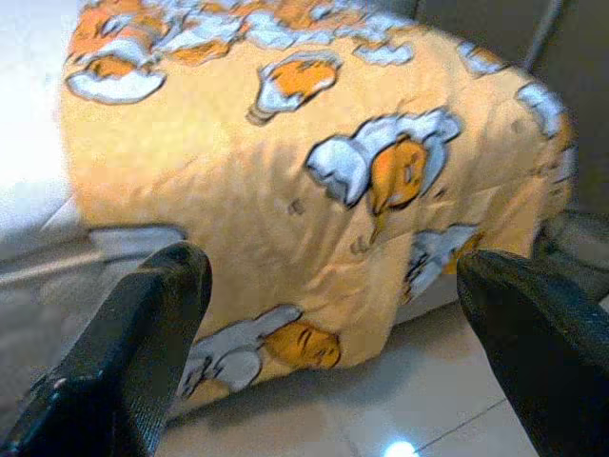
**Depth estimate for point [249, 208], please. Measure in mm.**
506 millimeters

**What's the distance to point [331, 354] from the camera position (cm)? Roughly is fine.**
65 centimeters

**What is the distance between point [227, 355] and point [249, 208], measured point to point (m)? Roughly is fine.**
0.25 meters

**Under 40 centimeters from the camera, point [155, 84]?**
no

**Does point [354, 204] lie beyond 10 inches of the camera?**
yes

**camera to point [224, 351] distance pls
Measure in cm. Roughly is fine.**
60 centimeters

